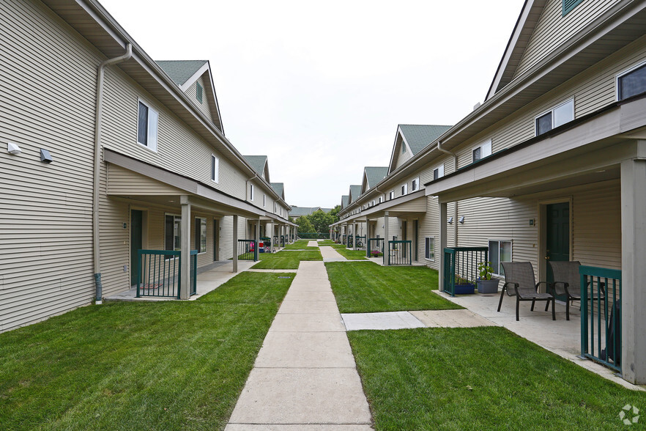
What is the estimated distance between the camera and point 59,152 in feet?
19.5

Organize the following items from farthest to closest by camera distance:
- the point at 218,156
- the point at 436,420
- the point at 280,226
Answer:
the point at 280,226
the point at 218,156
the point at 436,420

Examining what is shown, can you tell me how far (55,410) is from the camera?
9.30ft

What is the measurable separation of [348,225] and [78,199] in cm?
3035

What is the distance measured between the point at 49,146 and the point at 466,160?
11.6 meters

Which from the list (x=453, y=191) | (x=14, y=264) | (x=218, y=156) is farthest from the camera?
(x=218, y=156)

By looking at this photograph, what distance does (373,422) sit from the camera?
2.78m

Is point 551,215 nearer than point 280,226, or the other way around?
point 551,215

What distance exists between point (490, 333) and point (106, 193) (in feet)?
27.6

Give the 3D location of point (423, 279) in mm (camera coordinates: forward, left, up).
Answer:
(10852, -3484, -2217)

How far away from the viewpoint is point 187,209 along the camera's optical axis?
24.1 ft

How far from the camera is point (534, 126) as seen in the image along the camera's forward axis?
25.1 ft

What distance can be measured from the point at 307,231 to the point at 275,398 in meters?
62.1

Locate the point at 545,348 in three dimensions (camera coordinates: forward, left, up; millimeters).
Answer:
(4480, -3175, -1899)

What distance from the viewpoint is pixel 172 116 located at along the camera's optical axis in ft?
34.0

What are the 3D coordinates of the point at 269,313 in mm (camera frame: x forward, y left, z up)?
(6375, 1094, -1987)

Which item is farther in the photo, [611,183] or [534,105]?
[534,105]

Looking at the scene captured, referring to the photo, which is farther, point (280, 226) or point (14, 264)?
point (280, 226)

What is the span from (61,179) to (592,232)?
1040 centimetres

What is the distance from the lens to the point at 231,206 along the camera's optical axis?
388 inches

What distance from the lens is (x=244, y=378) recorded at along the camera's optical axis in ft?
11.7

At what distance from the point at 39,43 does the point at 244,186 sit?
48.0 ft

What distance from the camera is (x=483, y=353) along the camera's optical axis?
427 cm
